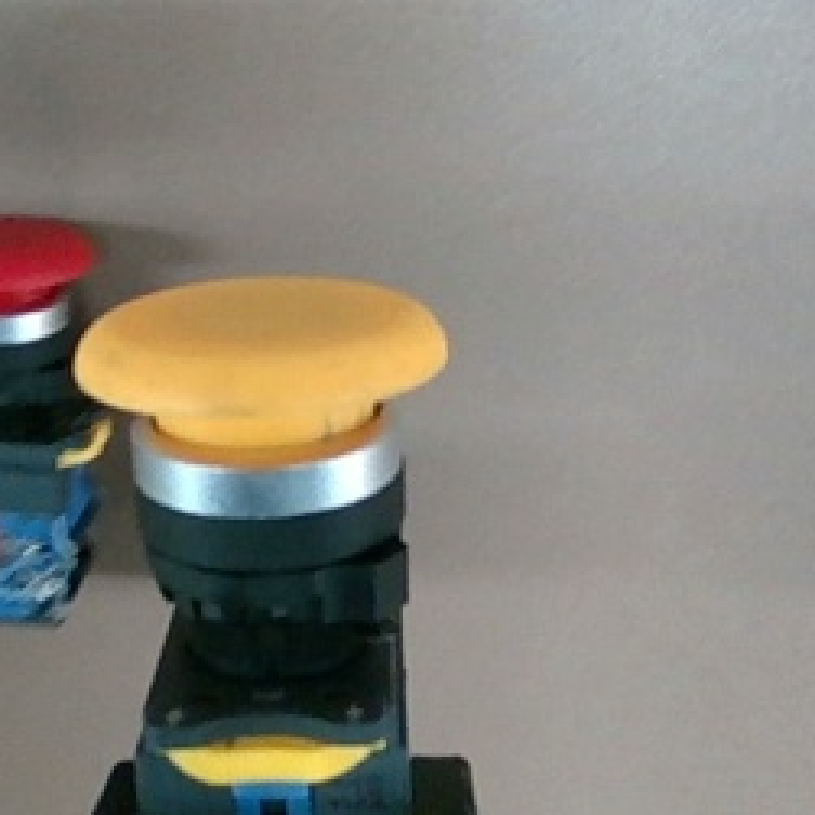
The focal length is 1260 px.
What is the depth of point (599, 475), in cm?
27.4
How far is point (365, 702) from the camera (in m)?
0.13
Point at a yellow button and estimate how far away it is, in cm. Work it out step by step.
Pixel: (245, 362)
Edges: (76, 363), (443, 363)
Size in pixels = 443 - 76 = 367 px
Physical size ≈ 3.8 cm
Depth = focal length · physical size / size in pixels = 1260 · 3.8 / 367 = 13.0 cm
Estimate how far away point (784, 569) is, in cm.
27.9
